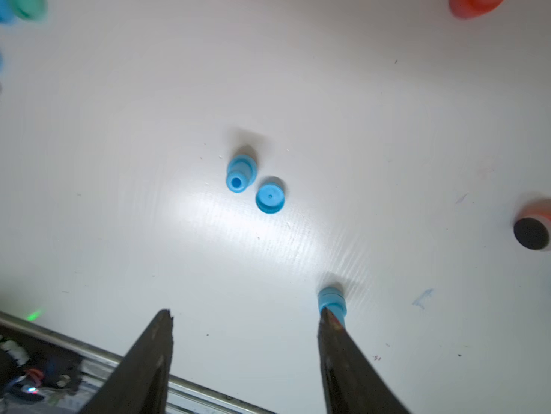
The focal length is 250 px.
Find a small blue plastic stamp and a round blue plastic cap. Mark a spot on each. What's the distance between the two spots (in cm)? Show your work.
Small blue plastic stamp: at (243, 165), depth: about 21.4 cm
Round blue plastic cap: at (270, 195), depth: about 23.1 cm
Gap across the image: about 3.5 cm
Depth gap = 23.1 - 21.4 = 1.7 cm
Distance = sqrt(gap across the image^2 + depth gap^2) = sqrt(3.5^2 + 1.7^2) = 3.9 cm
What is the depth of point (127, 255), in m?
0.275
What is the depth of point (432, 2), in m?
0.175
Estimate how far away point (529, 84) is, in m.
0.182
